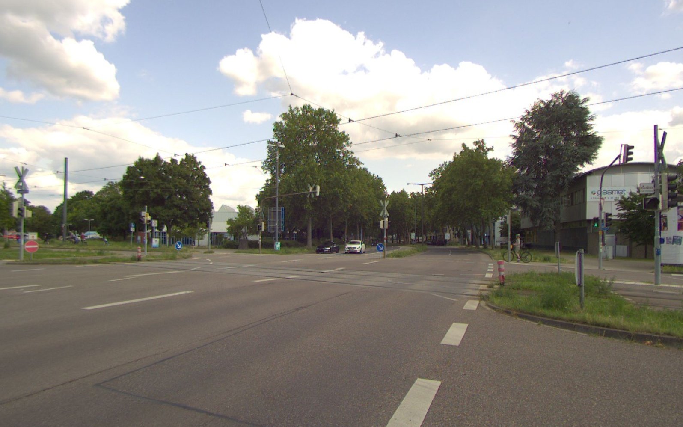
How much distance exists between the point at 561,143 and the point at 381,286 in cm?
4338

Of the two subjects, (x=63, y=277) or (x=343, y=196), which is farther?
(x=343, y=196)

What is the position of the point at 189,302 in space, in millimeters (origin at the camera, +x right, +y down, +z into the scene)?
(-3144, 1775, 8526)

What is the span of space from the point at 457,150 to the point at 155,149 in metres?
39.3

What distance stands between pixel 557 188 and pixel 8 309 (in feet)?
179

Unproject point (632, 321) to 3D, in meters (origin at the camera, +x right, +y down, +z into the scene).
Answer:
(4.30, 1.54, 6.35)

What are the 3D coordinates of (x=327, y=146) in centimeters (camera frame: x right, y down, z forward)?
(-210, -893, 5954)

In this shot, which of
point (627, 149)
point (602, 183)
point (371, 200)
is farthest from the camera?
point (371, 200)

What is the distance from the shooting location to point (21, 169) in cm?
2365

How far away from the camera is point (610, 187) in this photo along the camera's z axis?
47179 mm

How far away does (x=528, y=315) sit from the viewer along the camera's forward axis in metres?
7.47

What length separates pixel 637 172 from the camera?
4655 centimetres

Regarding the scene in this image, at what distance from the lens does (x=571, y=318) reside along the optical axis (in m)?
6.89

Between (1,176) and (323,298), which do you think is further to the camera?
(1,176)

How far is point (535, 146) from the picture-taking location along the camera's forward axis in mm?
48586

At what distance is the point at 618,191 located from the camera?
126ft

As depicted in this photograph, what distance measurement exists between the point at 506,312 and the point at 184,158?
58.3 m

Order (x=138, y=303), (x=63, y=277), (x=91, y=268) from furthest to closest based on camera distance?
1. (x=91, y=268)
2. (x=63, y=277)
3. (x=138, y=303)

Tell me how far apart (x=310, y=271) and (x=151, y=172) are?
145 ft

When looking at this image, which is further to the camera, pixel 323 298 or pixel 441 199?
pixel 441 199

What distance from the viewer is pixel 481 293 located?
1032cm

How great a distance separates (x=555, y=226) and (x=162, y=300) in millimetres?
51401

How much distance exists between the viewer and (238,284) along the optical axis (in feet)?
37.9
